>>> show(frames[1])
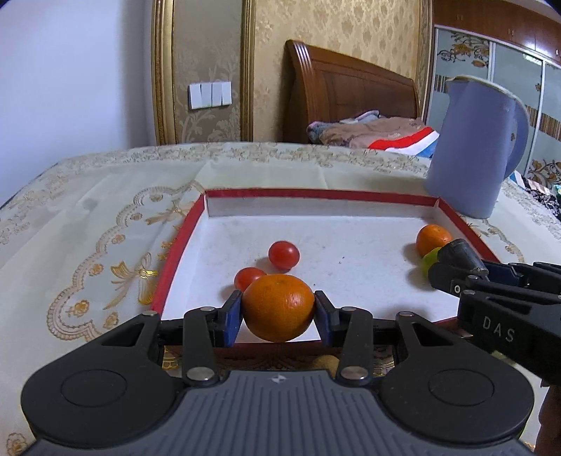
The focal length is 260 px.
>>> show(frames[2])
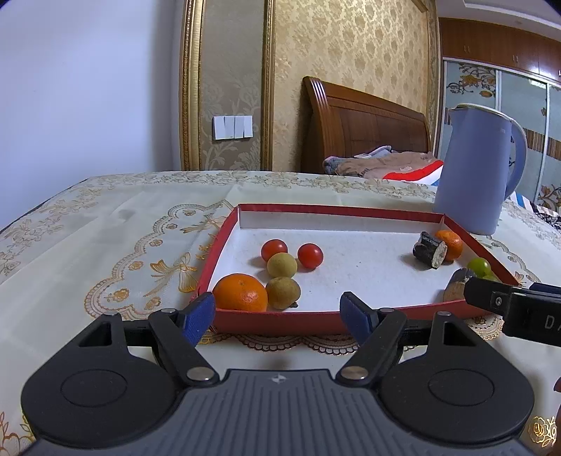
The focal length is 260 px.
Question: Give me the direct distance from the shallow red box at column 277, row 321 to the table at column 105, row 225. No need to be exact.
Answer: 0.34 meters

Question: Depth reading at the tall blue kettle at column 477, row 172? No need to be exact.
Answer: 0.36 meters

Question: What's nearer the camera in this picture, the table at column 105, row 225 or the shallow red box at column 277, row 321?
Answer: the shallow red box

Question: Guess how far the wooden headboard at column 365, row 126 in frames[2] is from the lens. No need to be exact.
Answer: 1.46 meters

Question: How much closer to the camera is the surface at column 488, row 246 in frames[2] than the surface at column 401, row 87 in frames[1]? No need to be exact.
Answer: 1.51 meters

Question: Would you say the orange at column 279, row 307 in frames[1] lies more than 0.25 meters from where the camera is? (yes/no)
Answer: no

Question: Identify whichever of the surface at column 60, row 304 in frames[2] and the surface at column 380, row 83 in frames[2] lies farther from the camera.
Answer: the surface at column 380, row 83 in frames[2]

